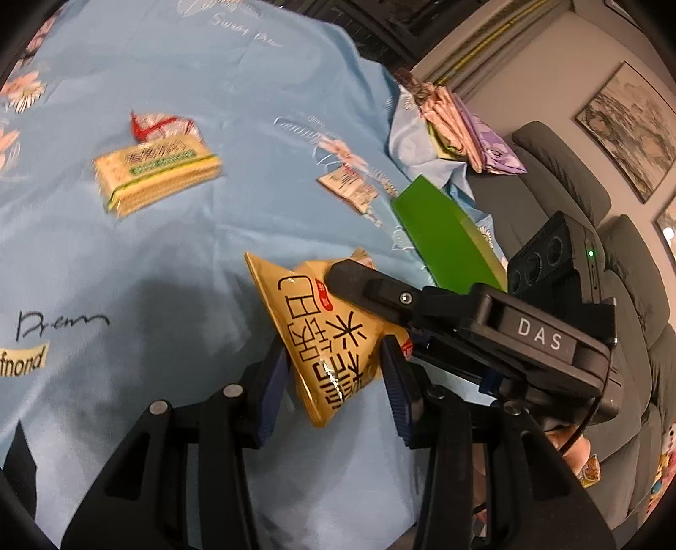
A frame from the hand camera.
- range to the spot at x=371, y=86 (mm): 523
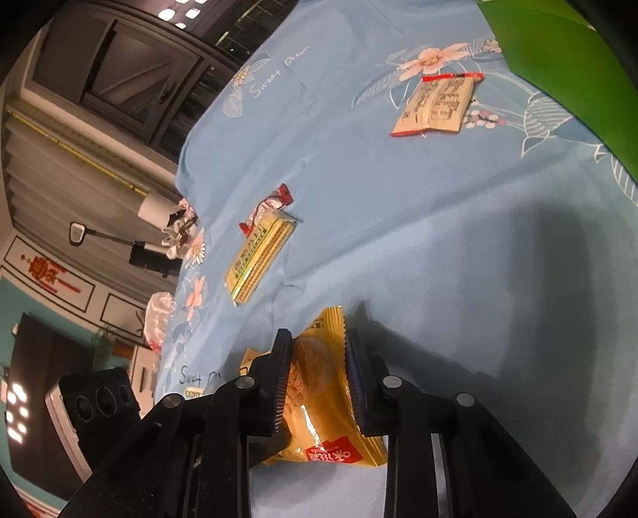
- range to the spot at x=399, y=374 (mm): 105
